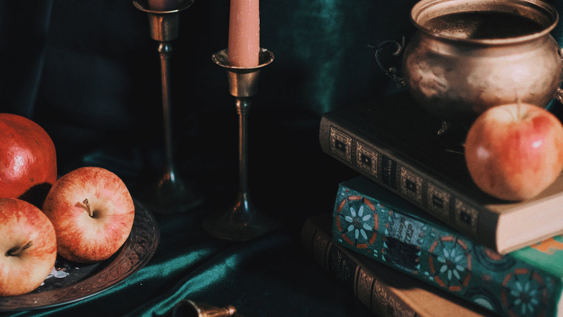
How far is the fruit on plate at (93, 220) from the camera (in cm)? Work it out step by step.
Edges: (88, 167), (88, 262)
Physical span ≈ 8.0 cm
Apparent span = 262 − 167 = 95 px
Focal length ≈ 1260 px
Distance = focal length × physical span / apparent span = 1260 × 8.0 / 95 = 106.1 cm
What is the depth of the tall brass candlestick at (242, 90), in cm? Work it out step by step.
Edges: (227, 49), (224, 239)
Physical span ≈ 17.2 cm
Apparent span = √((227 − 224)² + (239 − 49)²) = 190 px
Distance = focal length × physical span / apparent span = 1260 × 17.2 / 190 = 114.1 cm
